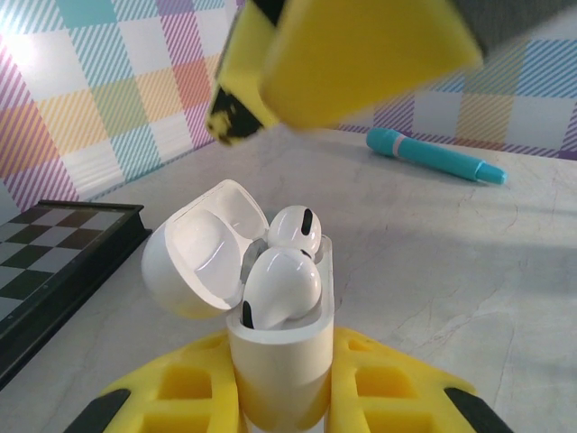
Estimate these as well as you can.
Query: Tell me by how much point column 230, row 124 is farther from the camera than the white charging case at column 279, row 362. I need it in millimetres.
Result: 93 mm.
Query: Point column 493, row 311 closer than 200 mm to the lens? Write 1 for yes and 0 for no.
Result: 0
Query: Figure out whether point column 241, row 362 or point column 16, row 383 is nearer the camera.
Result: Point column 241, row 362.
